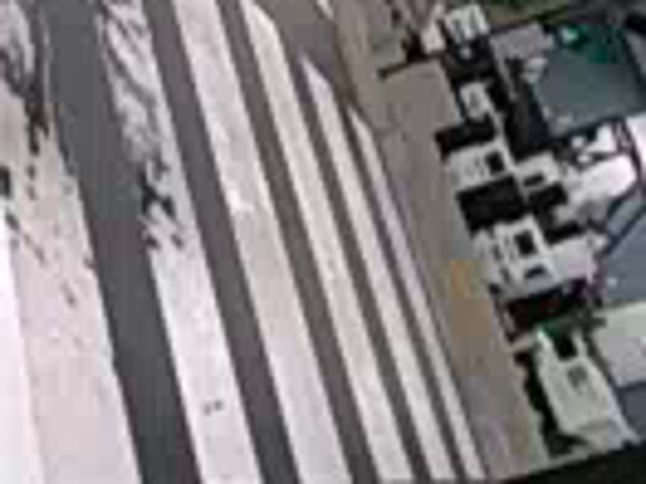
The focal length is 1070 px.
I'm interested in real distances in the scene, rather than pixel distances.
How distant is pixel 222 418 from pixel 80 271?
717 mm

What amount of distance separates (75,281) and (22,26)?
0.646 meters

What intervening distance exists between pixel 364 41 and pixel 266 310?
4.028 metres

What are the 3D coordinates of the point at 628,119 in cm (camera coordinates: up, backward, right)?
(115.6, -1023.5, 277.0)

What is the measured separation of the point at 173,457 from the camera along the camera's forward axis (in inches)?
97.78

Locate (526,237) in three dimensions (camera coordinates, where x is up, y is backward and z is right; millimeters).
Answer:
(66, -9722, 1731)

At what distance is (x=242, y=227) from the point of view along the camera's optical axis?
141.83 inches

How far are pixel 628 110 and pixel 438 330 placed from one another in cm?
432.1

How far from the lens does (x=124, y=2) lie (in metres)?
3.215

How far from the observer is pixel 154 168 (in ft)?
9.697

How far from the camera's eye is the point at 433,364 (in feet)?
19.878

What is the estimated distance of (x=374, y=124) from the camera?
7112 mm

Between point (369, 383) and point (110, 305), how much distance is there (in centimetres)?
223.7

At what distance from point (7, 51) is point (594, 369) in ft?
25.476

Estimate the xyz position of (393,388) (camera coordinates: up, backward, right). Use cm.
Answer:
(-64.9, -495.4, 29.2)

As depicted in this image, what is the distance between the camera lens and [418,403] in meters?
5.311

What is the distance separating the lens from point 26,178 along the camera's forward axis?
221.7cm

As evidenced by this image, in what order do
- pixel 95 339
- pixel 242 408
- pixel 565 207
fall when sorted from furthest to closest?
1. pixel 565 207
2. pixel 242 408
3. pixel 95 339

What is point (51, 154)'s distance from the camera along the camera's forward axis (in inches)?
92.88

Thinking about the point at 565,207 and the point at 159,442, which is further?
the point at 565,207

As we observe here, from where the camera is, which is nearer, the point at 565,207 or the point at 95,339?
the point at 95,339

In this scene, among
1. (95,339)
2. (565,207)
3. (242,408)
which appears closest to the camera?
(95,339)

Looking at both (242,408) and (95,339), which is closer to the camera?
(95,339)
